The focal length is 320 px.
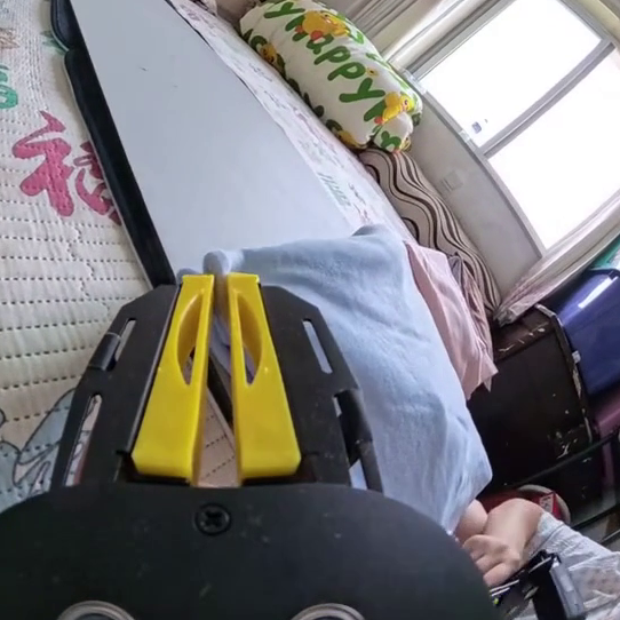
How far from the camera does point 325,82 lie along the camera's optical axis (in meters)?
1.30

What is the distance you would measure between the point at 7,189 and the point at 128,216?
8.5 centimetres

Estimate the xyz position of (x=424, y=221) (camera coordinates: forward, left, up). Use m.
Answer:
(1.519, -0.577, 0.409)

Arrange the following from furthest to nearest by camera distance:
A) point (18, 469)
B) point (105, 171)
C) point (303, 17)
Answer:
point (303, 17) → point (105, 171) → point (18, 469)

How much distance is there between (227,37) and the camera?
1007mm

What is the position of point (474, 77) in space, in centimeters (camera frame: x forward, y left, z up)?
(172.4, -123.2, 147.1)

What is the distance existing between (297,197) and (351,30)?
1595mm

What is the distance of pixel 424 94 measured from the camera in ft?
5.72

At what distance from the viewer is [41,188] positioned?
14.1 centimetres

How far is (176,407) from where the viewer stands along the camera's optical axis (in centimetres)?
7.0

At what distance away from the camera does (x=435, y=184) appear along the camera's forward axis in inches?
70.33

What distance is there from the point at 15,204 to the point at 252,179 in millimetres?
263

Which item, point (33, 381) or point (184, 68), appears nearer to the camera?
point (33, 381)

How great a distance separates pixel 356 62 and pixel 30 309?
168.6 centimetres

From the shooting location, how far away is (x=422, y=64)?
1818 millimetres

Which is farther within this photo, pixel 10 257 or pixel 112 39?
pixel 112 39

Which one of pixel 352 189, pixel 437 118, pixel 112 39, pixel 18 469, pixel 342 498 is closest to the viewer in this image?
pixel 342 498

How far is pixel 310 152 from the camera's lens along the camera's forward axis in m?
0.74

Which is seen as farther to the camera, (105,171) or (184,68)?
(184,68)

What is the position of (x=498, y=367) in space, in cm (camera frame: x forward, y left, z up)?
(121.0, -76.3, -24.2)

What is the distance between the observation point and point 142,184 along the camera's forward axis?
0.20 meters

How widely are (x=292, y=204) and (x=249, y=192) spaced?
0.09m

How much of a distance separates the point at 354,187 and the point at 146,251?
0.82 metres
